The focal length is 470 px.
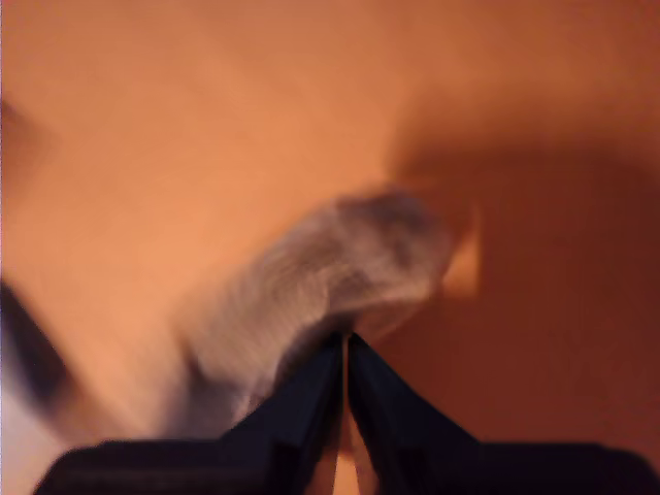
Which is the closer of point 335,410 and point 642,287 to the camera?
point 335,410

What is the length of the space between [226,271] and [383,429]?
108 mm

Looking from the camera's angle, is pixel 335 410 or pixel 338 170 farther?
pixel 338 170

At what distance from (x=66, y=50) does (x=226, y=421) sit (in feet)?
0.507

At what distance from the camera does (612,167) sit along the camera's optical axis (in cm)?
17.6

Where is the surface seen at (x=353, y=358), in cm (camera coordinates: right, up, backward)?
(0.4, -2.6, -11.1)

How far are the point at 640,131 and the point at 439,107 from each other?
76 mm

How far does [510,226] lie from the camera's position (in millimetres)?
175

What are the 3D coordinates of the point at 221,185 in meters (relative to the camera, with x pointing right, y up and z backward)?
(-0.044, 0.025, -0.178)

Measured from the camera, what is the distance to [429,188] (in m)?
0.176

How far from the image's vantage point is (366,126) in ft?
0.587

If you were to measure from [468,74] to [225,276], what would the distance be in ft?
0.394

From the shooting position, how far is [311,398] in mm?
92

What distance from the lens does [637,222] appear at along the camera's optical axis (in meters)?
0.174

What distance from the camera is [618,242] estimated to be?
0.173 m

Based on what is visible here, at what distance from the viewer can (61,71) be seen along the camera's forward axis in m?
0.183
